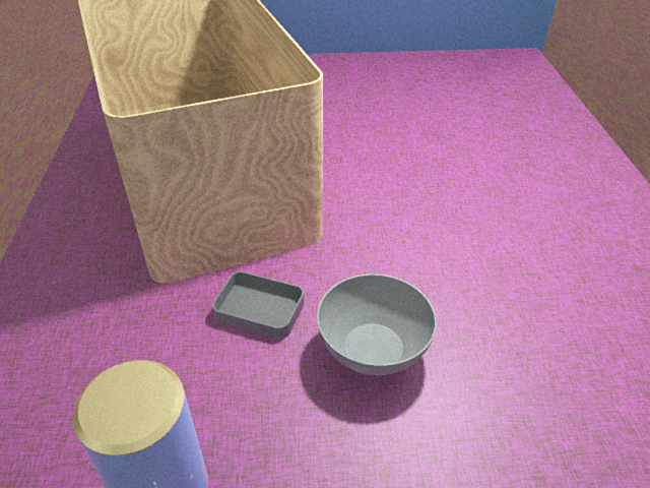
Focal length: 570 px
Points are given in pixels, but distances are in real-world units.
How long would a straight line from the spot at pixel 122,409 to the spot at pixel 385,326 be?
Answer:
26.9 cm
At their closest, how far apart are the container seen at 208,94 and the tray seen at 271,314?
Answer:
2.6 cm
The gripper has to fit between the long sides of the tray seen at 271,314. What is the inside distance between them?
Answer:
5.4 cm
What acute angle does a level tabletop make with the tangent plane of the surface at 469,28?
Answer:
90°
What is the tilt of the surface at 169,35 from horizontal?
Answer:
90°
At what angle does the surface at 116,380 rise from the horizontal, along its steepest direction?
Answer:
0°
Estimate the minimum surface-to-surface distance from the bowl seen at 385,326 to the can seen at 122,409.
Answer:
12.7 cm
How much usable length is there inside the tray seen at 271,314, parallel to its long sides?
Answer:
7.5 cm
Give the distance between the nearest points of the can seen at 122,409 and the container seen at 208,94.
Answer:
18.7 cm
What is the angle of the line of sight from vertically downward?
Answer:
48°
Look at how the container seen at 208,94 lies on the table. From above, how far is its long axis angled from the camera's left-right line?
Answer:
68°
